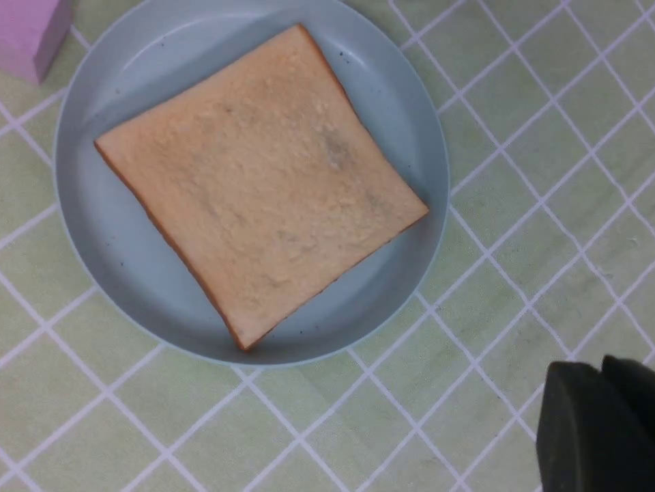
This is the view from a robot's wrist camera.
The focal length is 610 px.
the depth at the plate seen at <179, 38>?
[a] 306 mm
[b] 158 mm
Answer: [a] 306 mm
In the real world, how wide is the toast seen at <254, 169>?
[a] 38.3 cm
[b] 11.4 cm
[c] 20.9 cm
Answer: [b] 11.4 cm
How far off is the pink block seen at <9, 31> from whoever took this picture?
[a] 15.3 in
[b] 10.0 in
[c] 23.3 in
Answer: [b] 10.0 in
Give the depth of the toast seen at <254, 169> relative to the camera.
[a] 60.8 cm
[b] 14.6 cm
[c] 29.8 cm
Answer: [c] 29.8 cm
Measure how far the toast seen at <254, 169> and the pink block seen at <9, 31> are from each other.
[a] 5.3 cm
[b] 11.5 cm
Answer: [b] 11.5 cm
